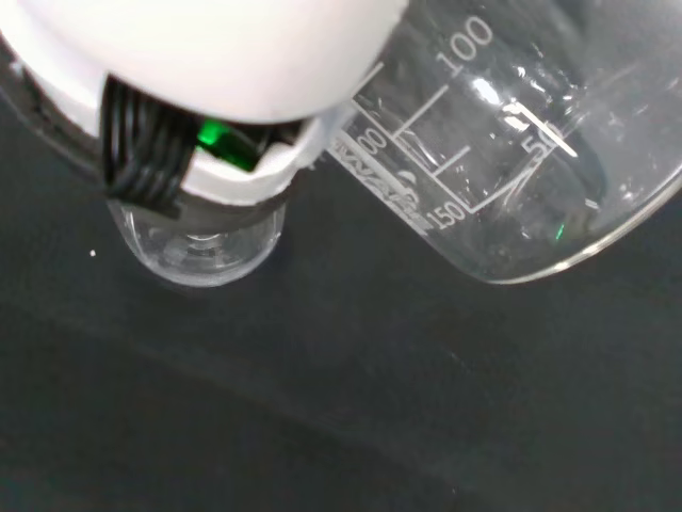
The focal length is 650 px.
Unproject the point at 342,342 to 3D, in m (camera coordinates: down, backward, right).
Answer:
(0.034, -0.255, -0.001)

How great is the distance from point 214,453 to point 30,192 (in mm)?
125

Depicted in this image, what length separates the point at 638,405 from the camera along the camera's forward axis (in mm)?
264

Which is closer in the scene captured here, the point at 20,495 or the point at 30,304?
the point at 20,495

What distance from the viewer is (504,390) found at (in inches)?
10.14

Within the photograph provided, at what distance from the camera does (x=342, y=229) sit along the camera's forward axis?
272 millimetres

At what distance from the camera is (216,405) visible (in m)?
0.239

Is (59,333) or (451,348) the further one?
(451,348)

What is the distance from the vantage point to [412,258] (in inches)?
10.72

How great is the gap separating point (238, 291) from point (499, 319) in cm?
10.7

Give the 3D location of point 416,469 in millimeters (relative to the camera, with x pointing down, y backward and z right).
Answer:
(79, -242, 27)

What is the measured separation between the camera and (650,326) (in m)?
0.277

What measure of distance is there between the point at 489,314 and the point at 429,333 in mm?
27

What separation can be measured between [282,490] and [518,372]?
0.103m

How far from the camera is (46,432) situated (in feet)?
0.746

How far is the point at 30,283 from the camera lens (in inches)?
9.64

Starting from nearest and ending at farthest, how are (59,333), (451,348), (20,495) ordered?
(20,495) < (59,333) < (451,348)

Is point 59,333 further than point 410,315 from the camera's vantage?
No

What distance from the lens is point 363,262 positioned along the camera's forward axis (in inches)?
10.56

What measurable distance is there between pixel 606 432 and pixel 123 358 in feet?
0.615

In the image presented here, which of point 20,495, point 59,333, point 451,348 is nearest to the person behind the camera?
point 20,495

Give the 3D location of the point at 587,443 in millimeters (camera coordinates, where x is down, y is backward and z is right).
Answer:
(72, -255, 95)

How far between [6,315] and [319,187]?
0.129 meters
